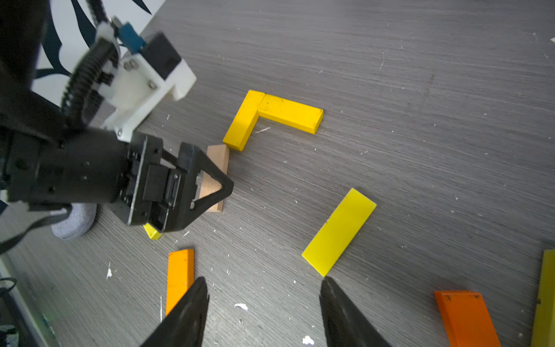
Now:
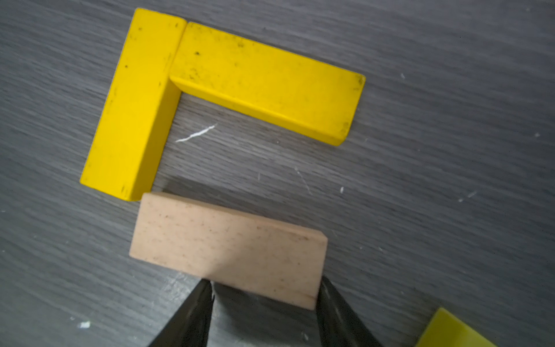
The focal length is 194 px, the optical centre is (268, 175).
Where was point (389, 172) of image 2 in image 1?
[334, 143]
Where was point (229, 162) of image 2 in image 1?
[273, 139]
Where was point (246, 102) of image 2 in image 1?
[282, 117]
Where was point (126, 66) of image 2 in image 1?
[243, 106]
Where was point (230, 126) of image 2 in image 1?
[275, 127]
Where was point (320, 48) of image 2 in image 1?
[312, 102]
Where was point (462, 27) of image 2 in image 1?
[365, 95]
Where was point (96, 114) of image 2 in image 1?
[226, 123]
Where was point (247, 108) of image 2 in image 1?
[282, 119]
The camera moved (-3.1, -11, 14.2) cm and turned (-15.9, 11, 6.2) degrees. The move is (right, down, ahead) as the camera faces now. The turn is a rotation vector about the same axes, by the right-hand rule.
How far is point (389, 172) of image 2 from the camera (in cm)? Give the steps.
In image 1: (334, 143)
Lens distortion: small
Corrected for the turn = (334, 143) rotated by (15.9, -11, -6.2) degrees = (292, 81)
Disparity in x = 292 - 389 = -97 px
Pixels from centre = 292 - 268 = 24 px
Depth = (focal length * move right - pixels from centre * move ahead) / disparity = (194 * (-3.1) - 24 * 14.2) / (-97) = (-601.4 - 340.8) / (-97) = -942.2 / (-97) = 9.7 cm
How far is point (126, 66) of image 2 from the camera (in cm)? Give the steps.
In image 1: (243, 106)
Lens distortion: small, but non-square pixels can throw off triangulation
Depth: about 9.7 cm
